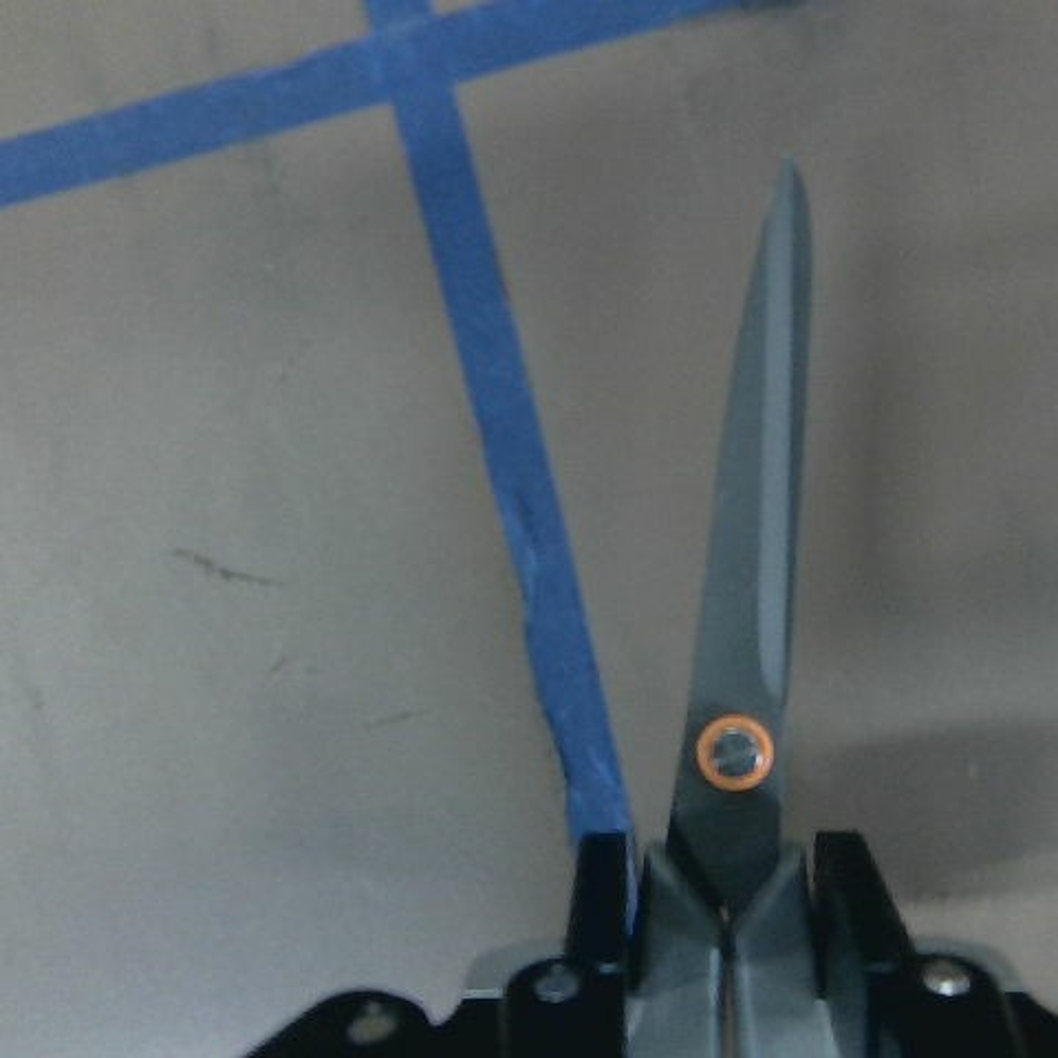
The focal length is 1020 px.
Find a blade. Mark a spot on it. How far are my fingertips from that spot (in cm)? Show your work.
Where the fingertips would meet: pixel (719, 898), depth ≈ 16.0 cm
Blade: pixel (726, 832), depth ≈ 15.0 cm
Ahead = object depth − fingertip depth = 15.0 − 16.0 = -1.0 cm
Right of the fingertips ≈ 0.0 cm
Down from the fingertips ≈ -1.4 cm
Total distance = √(ahead² + right² + down²) = √((-1.0)² + 0.0² + (-1.4)²) = 1.7 cm
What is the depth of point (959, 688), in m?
0.164
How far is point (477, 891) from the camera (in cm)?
17.7
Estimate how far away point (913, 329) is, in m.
0.157
